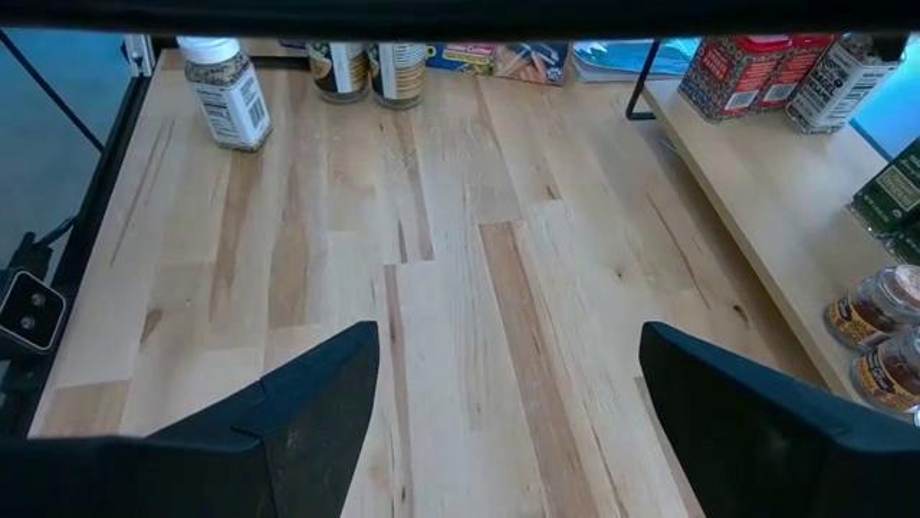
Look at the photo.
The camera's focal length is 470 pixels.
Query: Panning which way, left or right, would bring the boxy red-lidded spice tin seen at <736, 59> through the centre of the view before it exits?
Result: right
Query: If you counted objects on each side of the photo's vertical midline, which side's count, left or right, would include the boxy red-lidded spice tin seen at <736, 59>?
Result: right
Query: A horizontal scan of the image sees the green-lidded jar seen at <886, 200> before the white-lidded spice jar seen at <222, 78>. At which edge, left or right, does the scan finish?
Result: left
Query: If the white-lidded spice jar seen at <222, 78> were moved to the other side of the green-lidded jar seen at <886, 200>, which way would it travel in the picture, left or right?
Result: right
